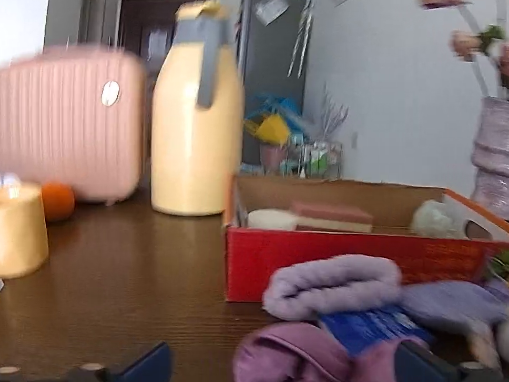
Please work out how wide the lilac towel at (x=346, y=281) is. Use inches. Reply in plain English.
The lilac towel at (x=346, y=281) is approximately 1.6 in in width.
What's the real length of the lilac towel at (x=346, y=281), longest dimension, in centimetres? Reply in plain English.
The length of the lilac towel at (x=346, y=281) is about 10.8 cm.
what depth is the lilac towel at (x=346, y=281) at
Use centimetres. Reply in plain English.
The distance between the lens and the lilac towel at (x=346, y=281) is 30.0 cm.
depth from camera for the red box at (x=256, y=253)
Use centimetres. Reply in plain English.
The z-distance from the camera to the red box at (x=256, y=253) is 33.7 cm.
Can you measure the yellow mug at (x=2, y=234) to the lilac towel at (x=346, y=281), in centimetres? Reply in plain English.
The distance separating the yellow mug at (x=2, y=234) and the lilac towel at (x=346, y=281) is roughly 33.5 cm.
